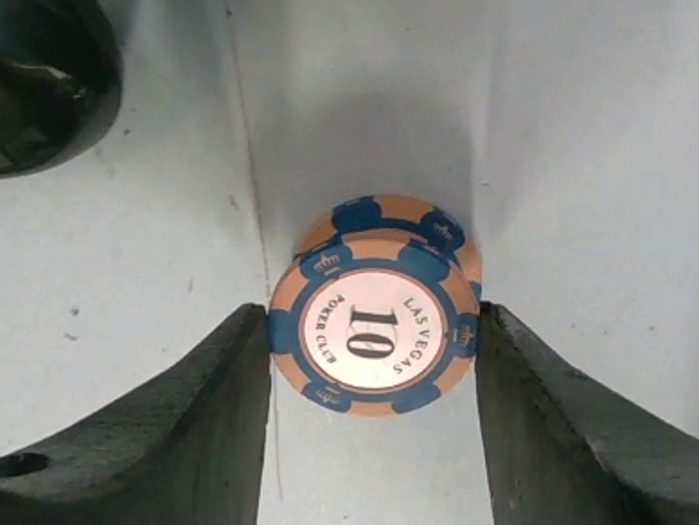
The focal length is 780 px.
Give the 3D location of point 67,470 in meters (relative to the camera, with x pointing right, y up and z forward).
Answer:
(-0.026, -0.019, 0.074)

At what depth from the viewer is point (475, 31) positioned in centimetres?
13.9

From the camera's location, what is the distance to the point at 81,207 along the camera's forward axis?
159 millimetres

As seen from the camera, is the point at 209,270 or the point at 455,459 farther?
the point at 455,459

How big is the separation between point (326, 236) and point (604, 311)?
6.3cm

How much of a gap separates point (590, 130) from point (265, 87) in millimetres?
63

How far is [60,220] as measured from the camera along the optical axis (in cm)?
16.1

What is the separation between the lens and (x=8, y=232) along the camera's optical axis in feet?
0.532

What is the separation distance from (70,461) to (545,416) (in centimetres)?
5.2

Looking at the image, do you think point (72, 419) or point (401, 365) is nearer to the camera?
point (401, 365)

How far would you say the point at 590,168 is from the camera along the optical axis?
0.150 metres

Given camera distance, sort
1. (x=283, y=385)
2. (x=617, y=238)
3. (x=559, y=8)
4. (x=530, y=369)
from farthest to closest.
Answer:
(x=283, y=385), (x=617, y=238), (x=559, y=8), (x=530, y=369)

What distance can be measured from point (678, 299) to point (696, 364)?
18 mm

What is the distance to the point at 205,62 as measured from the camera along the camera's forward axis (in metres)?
0.144

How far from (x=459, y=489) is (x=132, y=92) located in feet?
0.389

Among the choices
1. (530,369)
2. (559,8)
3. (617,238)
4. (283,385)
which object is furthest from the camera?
(283,385)

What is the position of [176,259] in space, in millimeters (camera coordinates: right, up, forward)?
(-36, 1, 163)

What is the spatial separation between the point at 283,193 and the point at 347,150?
1.6 cm

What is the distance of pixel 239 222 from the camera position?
159 mm

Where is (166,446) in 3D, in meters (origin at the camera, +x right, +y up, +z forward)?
(-0.019, -0.019, 0.081)

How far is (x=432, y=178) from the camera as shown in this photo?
0.501 feet

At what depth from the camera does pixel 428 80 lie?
0.144 metres

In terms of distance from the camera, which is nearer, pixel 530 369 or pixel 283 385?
pixel 530 369
